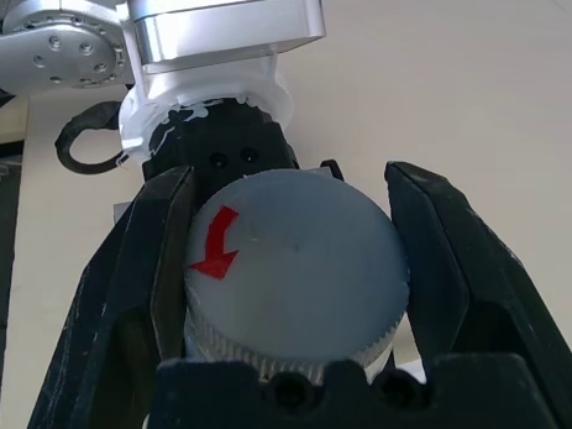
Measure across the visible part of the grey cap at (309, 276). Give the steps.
Physical size ≈ 4.6 cm
Edge pixels: (184, 279), (406, 274)
Size in pixels = √((406 - 184)² + (279 - 274)²) = 222 px
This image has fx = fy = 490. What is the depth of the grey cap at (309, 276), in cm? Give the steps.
Depth = focal length × physical size / size in pixels = 490 × 4.6 / 222 = 10.2 cm
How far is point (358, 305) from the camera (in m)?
0.096
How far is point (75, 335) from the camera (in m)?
0.072
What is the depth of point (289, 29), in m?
0.139
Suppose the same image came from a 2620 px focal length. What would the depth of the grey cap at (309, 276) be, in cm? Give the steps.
Depth = focal length × physical size / size in pixels = 2620 × 4.6 / 222 = 54.3 cm
